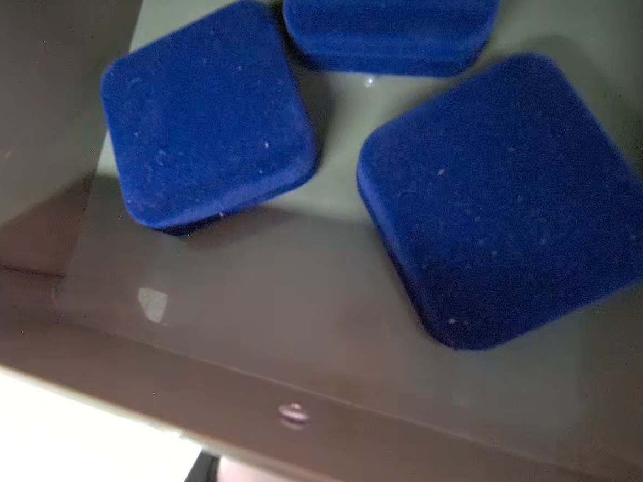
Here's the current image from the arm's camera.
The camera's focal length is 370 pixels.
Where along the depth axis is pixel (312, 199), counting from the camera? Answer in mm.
Roughly 116 millimeters.

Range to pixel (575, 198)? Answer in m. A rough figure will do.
Roughly 0.09 meters.

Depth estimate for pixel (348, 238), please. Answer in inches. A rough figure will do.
Roughly 4 inches.

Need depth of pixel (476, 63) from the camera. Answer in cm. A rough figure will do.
Roughly 11 centimeters.

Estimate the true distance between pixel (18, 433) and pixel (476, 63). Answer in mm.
Roughly 382 millimeters.

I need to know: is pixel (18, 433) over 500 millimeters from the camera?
No.

